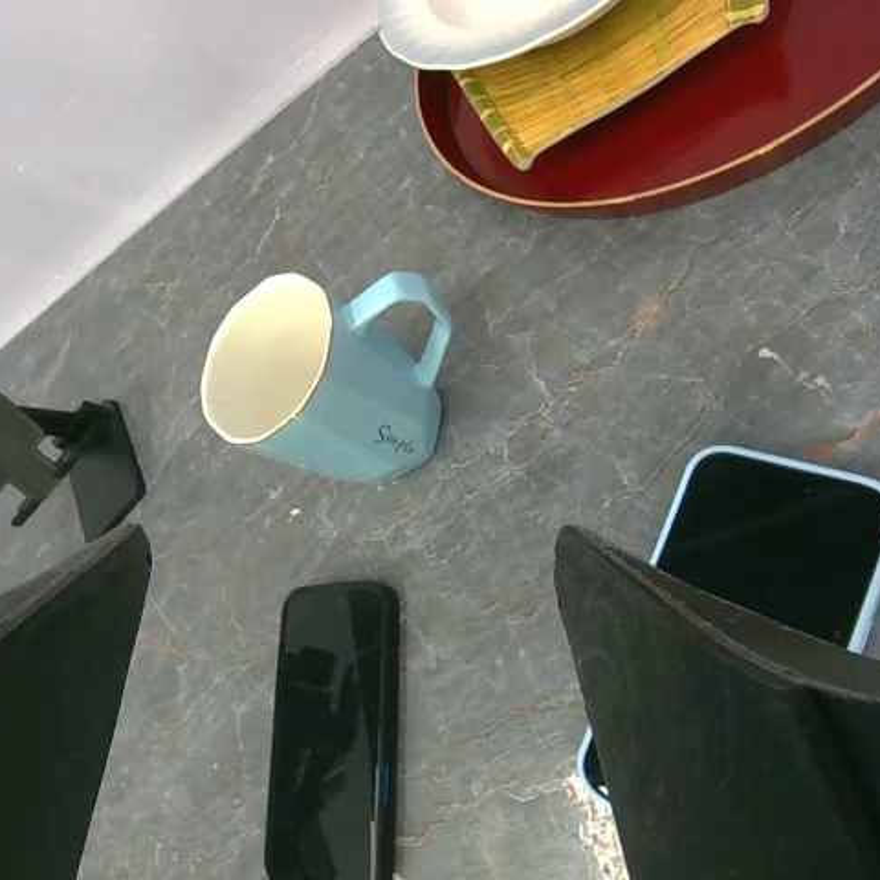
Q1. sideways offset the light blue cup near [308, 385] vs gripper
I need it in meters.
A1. left 0.020 m

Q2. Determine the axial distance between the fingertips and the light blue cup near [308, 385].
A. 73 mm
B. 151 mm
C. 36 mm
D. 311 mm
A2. B.

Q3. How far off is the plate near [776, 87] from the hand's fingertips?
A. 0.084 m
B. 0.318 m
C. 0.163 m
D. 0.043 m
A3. B.

